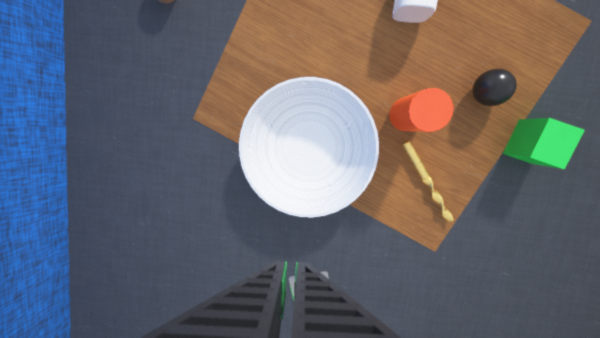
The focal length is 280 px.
Please tell me the depth of the block at (544,142) as seen from the camera.
(a) 0.193 m (b) 0.283 m (c) 0.417 m
-> (b)
For this image, determine the depth of the cylinder at (422,111).
(a) 0.258 m (b) 0.134 m (c) 0.493 m
-> (a)
Distance of point (389,241) from camera < 0.22 m?
(a) Yes (b) No
-> (b)
Under 0.7 m from the camera, the bowl at (308,146)?
(a) Yes (b) No
-> (a)
Camera-wise, point (398,231) or the ball at (494,87), which is closer?
(a) point (398,231) (b) the ball at (494,87)
-> (b)
How much more distant from the viewpoint is point (532,58) than point (430,98)?
(a) 0.058 m (b) 0.119 m (c) 0.244 m (d) 0.502 m
-> (a)
